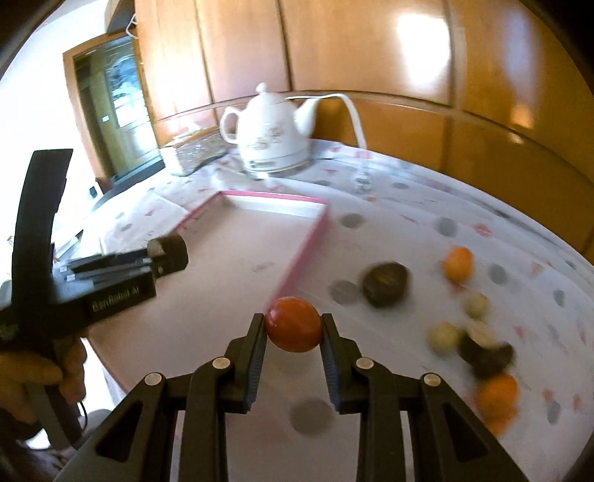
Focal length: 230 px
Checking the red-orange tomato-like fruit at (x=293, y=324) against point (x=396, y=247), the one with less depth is the red-orange tomato-like fruit at (x=293, y=324).
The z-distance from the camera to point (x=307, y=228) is 11.4 in.
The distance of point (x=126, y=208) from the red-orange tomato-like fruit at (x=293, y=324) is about 23.5 in.
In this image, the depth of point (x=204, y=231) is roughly 12.6 in.
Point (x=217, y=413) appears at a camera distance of 2.2 in.
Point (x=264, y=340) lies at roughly 4.2 in from the camera.
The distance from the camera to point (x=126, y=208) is 18.7 in.
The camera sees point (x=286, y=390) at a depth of 6.1 in.
